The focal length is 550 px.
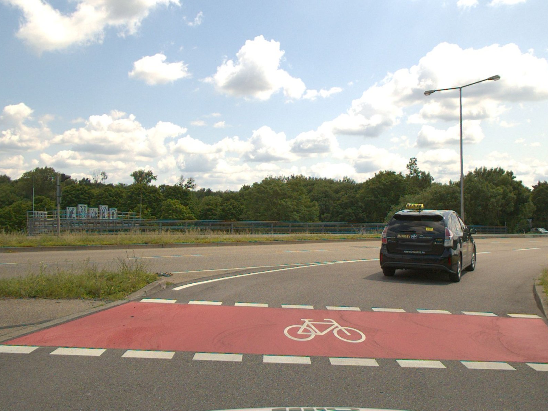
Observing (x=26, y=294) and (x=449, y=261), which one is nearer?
(x=26, y=294)

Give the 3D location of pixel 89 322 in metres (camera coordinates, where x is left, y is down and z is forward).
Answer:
(2.32, 1.40, 7.03)

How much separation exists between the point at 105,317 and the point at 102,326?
48 centimetres

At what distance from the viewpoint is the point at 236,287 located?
10.3m

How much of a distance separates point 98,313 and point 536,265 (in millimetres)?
13603

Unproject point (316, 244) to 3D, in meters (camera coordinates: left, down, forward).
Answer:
(-1.91, 1.68, 24.84)

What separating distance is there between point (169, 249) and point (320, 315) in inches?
510

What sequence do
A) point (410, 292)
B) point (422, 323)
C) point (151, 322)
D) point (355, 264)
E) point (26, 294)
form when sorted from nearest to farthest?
1. point (151, 322)
2. point (422, 323)
3. point (26, 294)
4. point (410, 292)
5. point (355, 264)

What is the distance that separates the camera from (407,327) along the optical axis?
7365 mm

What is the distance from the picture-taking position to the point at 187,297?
29.8 ft

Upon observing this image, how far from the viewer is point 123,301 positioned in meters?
8.52

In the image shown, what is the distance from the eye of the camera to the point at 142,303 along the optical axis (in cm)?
838

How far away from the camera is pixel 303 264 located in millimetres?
15134

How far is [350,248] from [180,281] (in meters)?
13.0

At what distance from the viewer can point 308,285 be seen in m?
10.9

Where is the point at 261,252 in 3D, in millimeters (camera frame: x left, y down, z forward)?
(422, 1566, 19299)

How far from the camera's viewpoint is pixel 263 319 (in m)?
7.57

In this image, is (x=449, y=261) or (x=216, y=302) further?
(x=449, y=261)

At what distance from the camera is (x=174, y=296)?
9086mm

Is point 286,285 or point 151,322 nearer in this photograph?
point 151,322

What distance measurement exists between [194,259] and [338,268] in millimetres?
4208

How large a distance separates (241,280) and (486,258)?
1107 cm

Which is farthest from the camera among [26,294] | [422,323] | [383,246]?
[383,246]
